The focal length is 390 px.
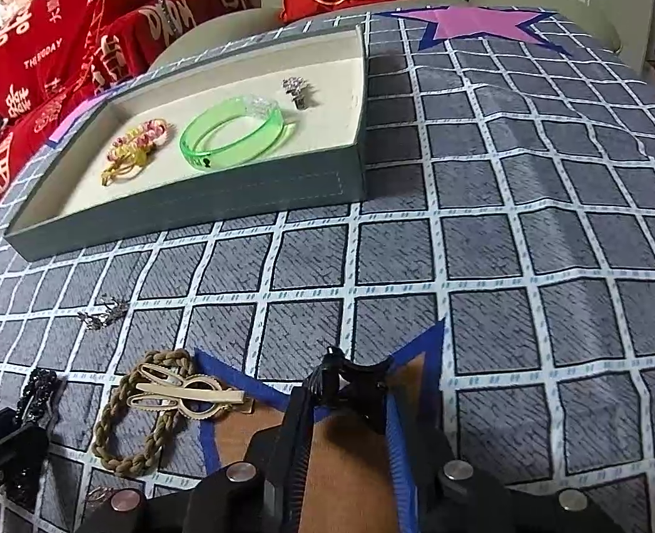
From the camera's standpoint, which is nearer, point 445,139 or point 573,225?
point 573,225

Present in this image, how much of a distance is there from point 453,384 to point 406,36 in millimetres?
356

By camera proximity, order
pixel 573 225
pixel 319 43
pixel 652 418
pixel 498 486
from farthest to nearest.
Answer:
pixel 319 43 → pixel 573 225 → pixel 652 418 → pixel 498 486

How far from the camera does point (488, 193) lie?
18.3cm

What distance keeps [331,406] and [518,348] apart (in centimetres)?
7.4

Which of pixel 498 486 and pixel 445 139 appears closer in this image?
pixel 498 486

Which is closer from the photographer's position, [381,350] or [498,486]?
[498,486]

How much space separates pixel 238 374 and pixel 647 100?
0.369 meters

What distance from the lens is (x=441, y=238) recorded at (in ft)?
0.563

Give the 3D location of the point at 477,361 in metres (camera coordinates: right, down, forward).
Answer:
(0.056, 0.035, 0.133)

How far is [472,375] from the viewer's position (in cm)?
13.0

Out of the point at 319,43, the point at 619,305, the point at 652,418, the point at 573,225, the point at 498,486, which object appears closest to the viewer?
the point at 498,486

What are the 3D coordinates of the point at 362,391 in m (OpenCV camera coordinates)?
(0.012, 0.042, 0.124)

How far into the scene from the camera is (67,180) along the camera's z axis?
305 mm

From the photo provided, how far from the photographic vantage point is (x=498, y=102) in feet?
0.763

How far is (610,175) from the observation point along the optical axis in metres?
0.176

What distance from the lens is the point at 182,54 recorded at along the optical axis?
0.716 m

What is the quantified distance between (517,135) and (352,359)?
171mm

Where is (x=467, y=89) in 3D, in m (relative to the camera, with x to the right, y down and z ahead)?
(0.101, -0.134, 0.251)

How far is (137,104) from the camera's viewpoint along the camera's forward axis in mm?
366

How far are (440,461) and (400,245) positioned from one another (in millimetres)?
110

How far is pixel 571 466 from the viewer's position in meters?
0.099

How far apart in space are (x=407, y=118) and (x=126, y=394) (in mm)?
230
